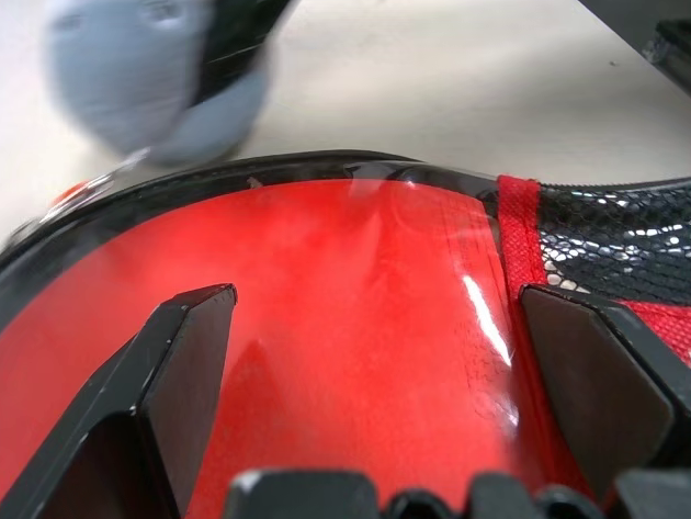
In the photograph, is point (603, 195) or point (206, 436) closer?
point (206, 436)

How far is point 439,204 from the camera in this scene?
0.431 ft

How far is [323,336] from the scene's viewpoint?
112mm

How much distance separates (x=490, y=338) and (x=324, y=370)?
42 millimetres

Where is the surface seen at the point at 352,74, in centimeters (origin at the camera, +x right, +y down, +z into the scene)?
(0.4, -9.8, 22.7)

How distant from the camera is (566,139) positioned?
0.176 metres

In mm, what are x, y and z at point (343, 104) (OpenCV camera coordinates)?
(-1, -75, 207)

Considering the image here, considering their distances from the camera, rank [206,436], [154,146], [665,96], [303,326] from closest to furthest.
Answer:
[206,436]
[303,326]
[154,146]
[665,96]

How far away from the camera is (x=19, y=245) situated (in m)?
0.128

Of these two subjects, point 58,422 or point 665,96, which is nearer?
point 58,422

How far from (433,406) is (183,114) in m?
0.122

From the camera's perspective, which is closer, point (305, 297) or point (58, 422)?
point (58, 422)

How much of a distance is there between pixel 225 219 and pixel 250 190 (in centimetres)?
1.4

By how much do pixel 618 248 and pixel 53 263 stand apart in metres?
0.162

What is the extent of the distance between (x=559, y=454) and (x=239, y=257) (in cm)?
9.5

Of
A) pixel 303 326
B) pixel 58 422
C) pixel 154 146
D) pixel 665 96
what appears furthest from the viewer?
pixel 665 96

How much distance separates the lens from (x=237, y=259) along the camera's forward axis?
0.128 m

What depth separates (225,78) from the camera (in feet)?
0.482

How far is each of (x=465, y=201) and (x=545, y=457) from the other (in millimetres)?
73

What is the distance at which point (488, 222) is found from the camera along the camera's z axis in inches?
4.95

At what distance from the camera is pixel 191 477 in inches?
2.79

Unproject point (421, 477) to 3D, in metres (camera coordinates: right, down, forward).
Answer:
(0.016, 0.046, 0.090)

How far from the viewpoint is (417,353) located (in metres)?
0.106
